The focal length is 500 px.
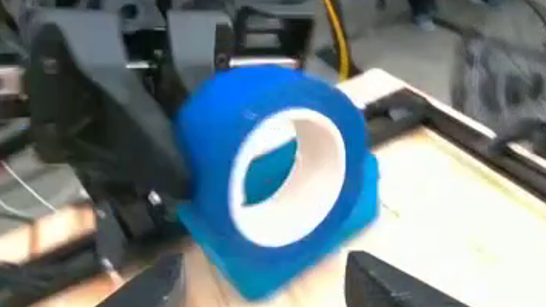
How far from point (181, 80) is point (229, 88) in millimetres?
43

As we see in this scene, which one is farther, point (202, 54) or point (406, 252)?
point (406, 252)

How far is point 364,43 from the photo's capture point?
306.7 centimetres

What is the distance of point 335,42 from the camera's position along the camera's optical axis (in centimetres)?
308.3

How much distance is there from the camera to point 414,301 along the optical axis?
0.081 metres

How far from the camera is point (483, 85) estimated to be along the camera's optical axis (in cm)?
161.7

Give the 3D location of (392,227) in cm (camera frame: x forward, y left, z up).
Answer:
(51.1, -11.9, -7.5)

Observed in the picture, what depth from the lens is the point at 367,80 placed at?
78.5 centimetres

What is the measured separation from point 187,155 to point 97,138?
45mm

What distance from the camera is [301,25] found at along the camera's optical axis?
9.51 inches

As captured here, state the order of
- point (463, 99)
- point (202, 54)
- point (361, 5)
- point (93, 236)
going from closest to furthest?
point (202, 54) < point (93, 236) < point (463, 99) < point (361, 5)

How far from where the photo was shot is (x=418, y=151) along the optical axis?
0.605m

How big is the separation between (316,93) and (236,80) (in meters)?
0.023

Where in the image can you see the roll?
[279, 185]

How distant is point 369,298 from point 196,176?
6.8 centimetres

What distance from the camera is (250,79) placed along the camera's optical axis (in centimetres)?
14.4

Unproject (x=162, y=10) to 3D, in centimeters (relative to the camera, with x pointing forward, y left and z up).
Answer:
(21.5, 4.8, 6.2)

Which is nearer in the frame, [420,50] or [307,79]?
[307,79]
